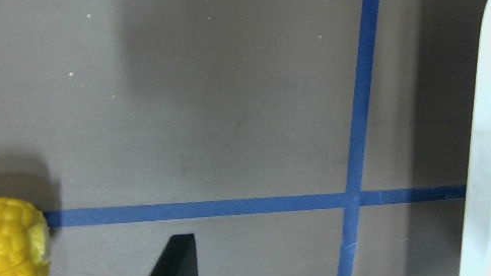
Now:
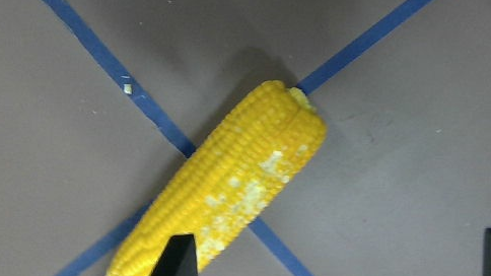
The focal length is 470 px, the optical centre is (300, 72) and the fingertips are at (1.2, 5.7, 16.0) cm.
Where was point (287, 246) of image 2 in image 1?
out of view
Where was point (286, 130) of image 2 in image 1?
out of view
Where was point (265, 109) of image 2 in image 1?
out of view
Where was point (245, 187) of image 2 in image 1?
out of view
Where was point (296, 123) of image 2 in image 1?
out of view
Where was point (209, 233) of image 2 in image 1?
out of view
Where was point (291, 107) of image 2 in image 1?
[14, 256]
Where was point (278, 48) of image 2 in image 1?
[66, 166]
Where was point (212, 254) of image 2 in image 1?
out of view
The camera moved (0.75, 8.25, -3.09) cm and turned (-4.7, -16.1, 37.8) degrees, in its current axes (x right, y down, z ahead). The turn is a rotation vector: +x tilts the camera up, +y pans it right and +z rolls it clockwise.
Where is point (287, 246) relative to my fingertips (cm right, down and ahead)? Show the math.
Same point in image 1: out of view, so can't triangulate
Estimated depth ≈ 31.6 cm
Right of the camera = (x - centre x) × depth / focal length = (287 - 300) × 31.6 / 470 = -0.9 cm
Down from the camera = (y - centre y) × depth / focal length = (246 - 72) × 31.6 / 470 = 11.7 cm
Offset = (right, down, depth) - fingertips = (-0.9, 11.7, 31.6) - (1.2, 5.7, 16.0) = (-2.1, 6.0, 15.6) cm
Between the fingers? no
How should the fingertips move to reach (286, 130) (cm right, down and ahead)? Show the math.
Same point in image 1: out of view, so can't triangulate
Estimated depth ≈ 25.3 cm
Right of the camera = (x - centre x) × depth / focal length = (286 - 300) × 25.3 / 470 = -0.8 cm
Down from the camera = (y - centre y) × depth / focal length = (130 - 72) × 25.3 / 470 = 3.1 cm
Offset = (right, down, depth) - fingertips = (-0.8, 3.1, 25.3) - (1.2, 5.7, 16.0) = (-2.0, -2.6, 9.3) cm
Between the fingers? no
